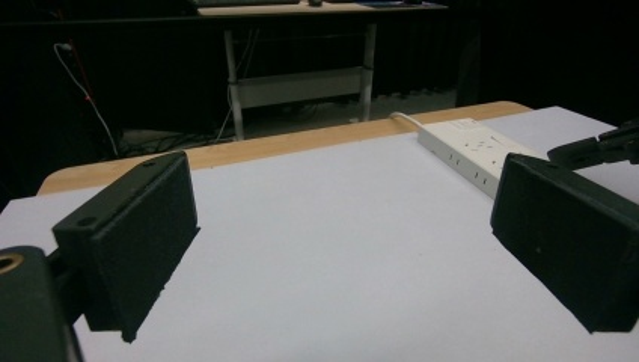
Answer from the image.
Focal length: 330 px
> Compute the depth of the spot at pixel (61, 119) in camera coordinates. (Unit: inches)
About 48.4 in.
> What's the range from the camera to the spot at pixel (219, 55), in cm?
About 206.7 cm.
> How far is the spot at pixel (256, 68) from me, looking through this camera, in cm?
About 213.7 cm.
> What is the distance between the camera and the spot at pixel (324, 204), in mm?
About 339 mm.
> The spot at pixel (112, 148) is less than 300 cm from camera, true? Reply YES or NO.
YES.
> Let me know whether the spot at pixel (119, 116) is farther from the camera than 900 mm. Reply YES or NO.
YES.
